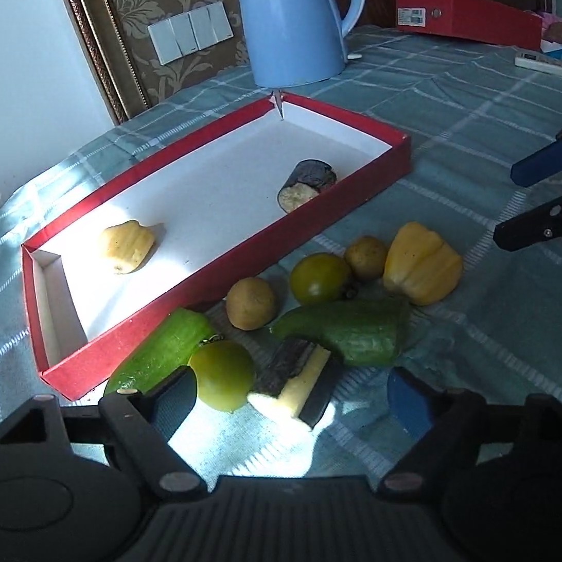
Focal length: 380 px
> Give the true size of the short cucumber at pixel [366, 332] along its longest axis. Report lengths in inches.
The actual length of the short cucumber at pixel [366, 332] is close to 2.6 in.
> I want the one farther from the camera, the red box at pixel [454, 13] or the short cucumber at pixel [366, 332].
Checking the red box at pixel [454, 13] against the short cucumber at pixel [366, 332], the farther from the camera turns out to be the red box.
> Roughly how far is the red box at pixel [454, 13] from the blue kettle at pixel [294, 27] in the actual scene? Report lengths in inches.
Between the red box at pixel [454, 13] and the blue kettle at pixel [294, 27], the distance is 12.3 in.
